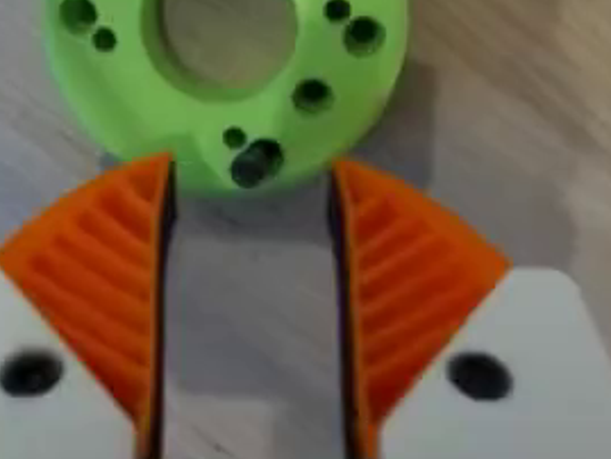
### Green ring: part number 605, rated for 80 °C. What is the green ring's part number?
605

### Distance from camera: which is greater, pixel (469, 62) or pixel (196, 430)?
pixel (196, 430)

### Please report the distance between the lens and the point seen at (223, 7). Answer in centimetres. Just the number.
21

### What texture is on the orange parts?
Slanted parallel ribs

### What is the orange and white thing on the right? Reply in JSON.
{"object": "gripper finger"}

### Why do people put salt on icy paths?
Salt lowers the freezing point of water, which helps the ice melt.

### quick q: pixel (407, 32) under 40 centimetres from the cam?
yes

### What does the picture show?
A gripper with two orange and white fingers is open in front of a green ring with holes, which has a dark peg or screw in it, on a wood-grain surface.

